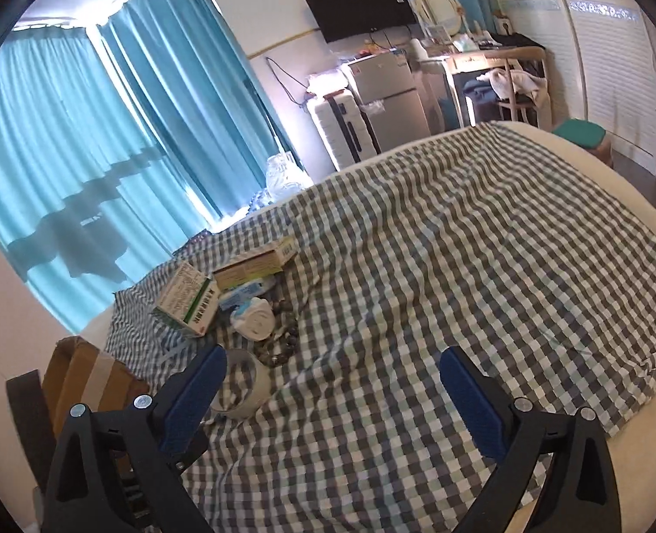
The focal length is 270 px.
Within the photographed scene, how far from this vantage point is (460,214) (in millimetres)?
309

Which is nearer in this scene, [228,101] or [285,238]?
[285,238]

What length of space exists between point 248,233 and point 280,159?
48.79 inches

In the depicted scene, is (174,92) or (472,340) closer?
(472,340)

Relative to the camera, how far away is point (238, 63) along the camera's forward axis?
1.474m

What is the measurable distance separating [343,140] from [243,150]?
86.7 centimetres

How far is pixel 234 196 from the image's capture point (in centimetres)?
217.4

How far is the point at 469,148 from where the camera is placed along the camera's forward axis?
410mm

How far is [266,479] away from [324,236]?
0.314 meters

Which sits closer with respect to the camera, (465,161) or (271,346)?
(271,346)

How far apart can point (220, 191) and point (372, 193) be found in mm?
2062

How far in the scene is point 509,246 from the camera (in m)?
0.256

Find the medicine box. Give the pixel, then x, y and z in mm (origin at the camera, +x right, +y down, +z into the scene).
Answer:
(186, 304), at (-188, 50, 319)

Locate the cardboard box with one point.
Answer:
(86, 378)

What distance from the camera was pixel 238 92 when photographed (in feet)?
5.378

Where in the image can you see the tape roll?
[251, 396]

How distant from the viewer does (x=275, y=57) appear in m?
1.475

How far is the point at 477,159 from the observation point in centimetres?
36.3

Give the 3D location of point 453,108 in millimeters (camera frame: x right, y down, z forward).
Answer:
(908, -1160, 1558)

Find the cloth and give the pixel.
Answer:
(487,261)

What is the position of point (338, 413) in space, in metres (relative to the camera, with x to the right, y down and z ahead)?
(0.010, 0.138, 0.226)
